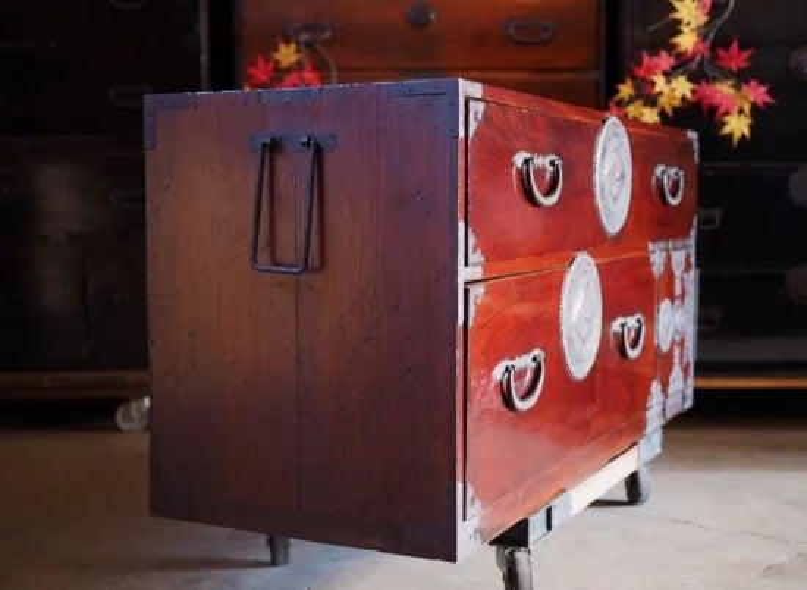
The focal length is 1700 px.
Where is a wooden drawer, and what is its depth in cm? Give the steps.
Pixel: (550, 377)
Endpoints: (471, 515), (615, 260)
Apparent size = sqrt((615 - 471)^2 + (515 - 260)^2) = 293 px
Actual size ≈ 36.9 cm
Depth = focal length * actual size / apparent size = 1700 * 36.9 / 293 = 214.1 cm
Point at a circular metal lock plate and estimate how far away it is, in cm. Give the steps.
Pixel: (581, 316)
Endpoints: (578, 380), (583, 254)
Apparent size = sqrt((583 - 578)^2 + (380 - 254)^2) = 126 px
Actual size ≈ 16.8 cm
Depth = focal length * actual size / apparent size = 1700 * 16.8 / 126 = 226.7 cm
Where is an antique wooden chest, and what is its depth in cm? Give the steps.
Pixel: (405, 304)
Endpoints: (150, 344), (691, 269)
Apparent size = sqrt((691 - 150)^2 + (344 - 269)^2) = 546 px
Actual size ≈ 66.0 cm
Depth = focal length * actual size / apparent size = 1700 * 66.0 / 546 = 205.5 cm
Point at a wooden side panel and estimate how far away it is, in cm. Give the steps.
Pixel: (385, 319)
Endpoints: (380, 543), (389, 85)
Apparent size = sqrt((389 - 380)^2 + (543 - 85)^2) = 458 px
Actual size ≈ 53.2 cm
Depth = focal length * actual size / apparent size = 1700 * 53.2 / 458 = 197.5 cm
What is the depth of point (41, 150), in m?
3.13
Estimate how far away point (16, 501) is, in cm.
273.7
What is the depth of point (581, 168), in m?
2.24
